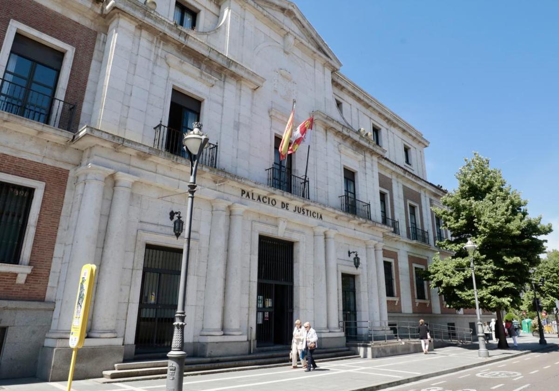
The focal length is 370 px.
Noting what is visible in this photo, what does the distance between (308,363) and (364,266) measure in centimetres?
824

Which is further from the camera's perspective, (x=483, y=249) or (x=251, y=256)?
(x=483, y=249)

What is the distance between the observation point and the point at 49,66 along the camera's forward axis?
11258 mm

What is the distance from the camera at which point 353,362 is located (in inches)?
563

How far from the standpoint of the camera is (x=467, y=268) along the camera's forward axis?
1967cm

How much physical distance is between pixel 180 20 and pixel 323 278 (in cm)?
1238

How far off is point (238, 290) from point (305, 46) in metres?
13.5

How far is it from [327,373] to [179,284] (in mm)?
5546

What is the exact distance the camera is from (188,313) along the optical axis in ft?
38.7

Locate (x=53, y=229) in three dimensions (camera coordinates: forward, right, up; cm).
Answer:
(1021, -620, -94)

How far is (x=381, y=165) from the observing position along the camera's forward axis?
24.6m

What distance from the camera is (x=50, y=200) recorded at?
10289 mm

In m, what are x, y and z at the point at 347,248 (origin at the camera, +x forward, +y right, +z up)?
(18.56, 3.40, -2.66)

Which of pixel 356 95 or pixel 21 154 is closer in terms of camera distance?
pixel 21 154

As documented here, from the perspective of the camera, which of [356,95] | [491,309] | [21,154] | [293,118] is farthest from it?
[356,95]

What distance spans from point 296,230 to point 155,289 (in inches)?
261

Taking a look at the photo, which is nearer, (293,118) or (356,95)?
(293,118)

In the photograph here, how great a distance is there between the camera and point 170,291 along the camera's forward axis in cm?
1198

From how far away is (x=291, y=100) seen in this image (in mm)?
18203

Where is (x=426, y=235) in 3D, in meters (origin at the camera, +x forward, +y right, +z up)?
(27.41, 10.82, -2.93)

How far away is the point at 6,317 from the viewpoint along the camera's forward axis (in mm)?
9000

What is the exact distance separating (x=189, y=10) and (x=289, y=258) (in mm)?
11303

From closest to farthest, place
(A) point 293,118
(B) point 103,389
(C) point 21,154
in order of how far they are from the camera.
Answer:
(B) point 103,389 → (C) point 21,154 → (A) point 293,118
